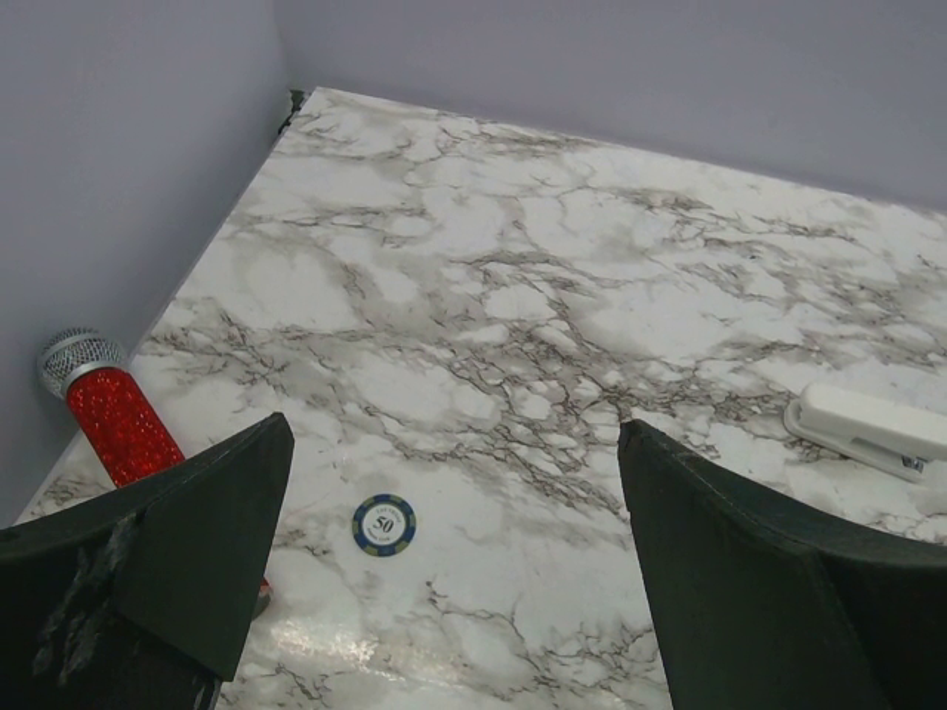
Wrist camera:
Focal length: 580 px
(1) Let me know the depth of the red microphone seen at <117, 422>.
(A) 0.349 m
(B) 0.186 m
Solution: (A)
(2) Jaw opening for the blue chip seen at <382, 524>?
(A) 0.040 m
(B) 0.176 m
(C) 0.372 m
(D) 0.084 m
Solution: (A)
